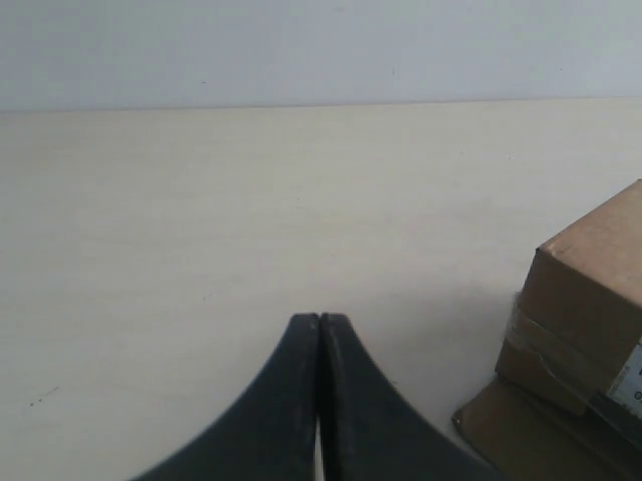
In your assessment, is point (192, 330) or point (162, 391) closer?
point (162, 391)

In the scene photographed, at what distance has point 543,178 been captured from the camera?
536mm

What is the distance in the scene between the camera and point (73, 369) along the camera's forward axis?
319mm

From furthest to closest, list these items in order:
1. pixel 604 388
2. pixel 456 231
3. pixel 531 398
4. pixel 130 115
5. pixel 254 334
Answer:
pixel 130 115, pixel 456 231, pixel 254 334, pixel 531 398, pixel 604 388

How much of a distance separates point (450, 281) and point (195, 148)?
328 millimetres

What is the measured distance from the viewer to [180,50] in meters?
0.62

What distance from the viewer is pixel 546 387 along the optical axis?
11.36 inches

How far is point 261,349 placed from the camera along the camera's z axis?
33.5 cm

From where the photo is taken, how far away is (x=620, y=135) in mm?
631

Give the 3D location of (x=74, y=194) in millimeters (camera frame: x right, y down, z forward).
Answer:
(-238, -23, 484)

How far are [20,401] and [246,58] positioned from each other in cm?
47.2

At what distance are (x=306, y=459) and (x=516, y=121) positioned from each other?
2.192ft

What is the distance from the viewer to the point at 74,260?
0.41 meters

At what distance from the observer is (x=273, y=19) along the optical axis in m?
0.61

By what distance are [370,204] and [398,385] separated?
0.20 m

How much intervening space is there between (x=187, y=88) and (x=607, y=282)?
1.822 feet

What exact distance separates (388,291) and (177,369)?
0.540 ft

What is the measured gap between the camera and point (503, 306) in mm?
376

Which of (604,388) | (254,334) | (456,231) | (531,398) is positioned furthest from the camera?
(456,231)

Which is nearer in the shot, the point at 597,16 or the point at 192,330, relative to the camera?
the point at 192,330

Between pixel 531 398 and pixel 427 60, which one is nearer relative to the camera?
pixel 531 398

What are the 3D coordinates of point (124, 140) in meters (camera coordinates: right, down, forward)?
(-0.226, -0.090, 0.579)

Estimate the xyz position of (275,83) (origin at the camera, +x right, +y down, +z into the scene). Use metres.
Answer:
(-0.058, -0.181, 0.665)
